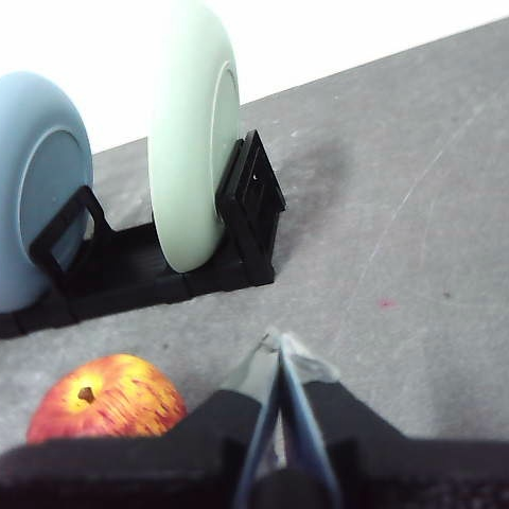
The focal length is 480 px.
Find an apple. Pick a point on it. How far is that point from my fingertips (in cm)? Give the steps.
Where the fingertips would meet: pixel (280, 345), depth ≈ 13.4 cm
Apple: pixel (116, 397), depth ≈ 22.6 cm
Ahead = object depth - fingertip depth = 22.6 - 13.4 = 9.2 cm
Right of the fingertips ≈ -7.8 cm
Down from the fingertips ≈ 4.2 cm
Straight-line distance = sqrt(ahead^2 + right^2 + down^2) = sqrt(9.2^2 + (-7.8)^2 + 4.2^2) = 12.8 cm
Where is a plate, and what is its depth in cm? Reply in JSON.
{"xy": [21, 151], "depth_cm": 34.2}
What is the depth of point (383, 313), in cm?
30.0
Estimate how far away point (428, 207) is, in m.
0.371
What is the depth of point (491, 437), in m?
0.216
